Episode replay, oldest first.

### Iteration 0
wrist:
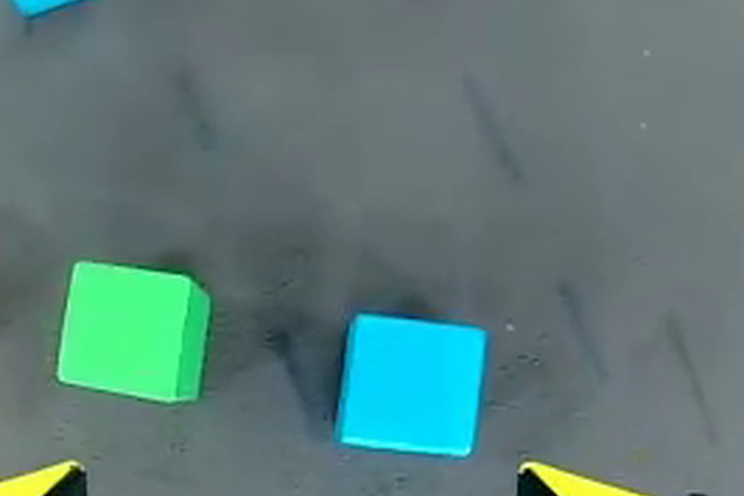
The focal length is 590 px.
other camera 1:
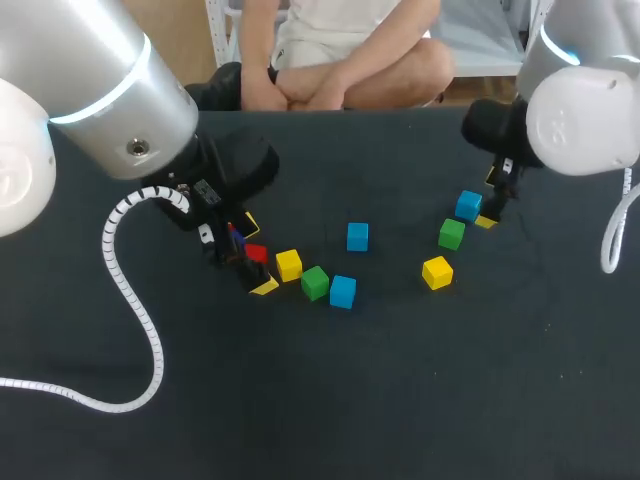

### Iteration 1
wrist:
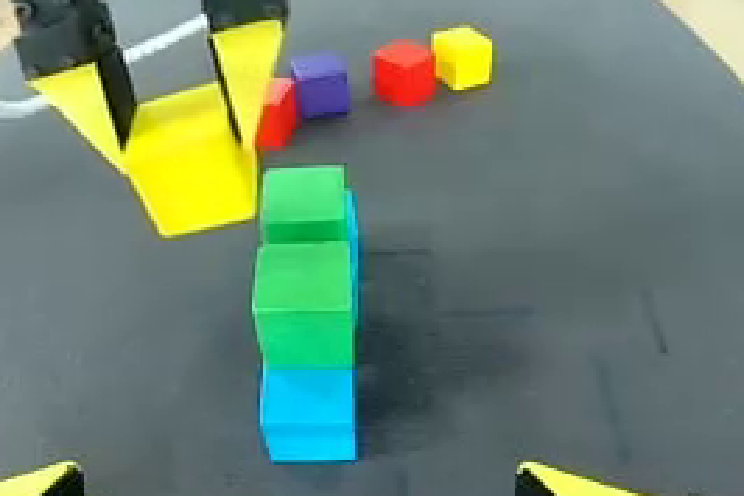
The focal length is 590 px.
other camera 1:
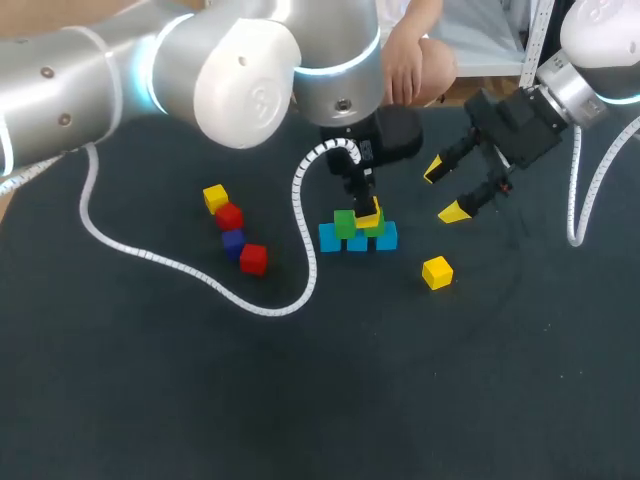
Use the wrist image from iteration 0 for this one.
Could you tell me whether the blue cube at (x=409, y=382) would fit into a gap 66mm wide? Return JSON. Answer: {"result": true}
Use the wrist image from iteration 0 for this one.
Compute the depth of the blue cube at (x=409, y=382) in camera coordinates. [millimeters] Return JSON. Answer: {"result_mm": 130}
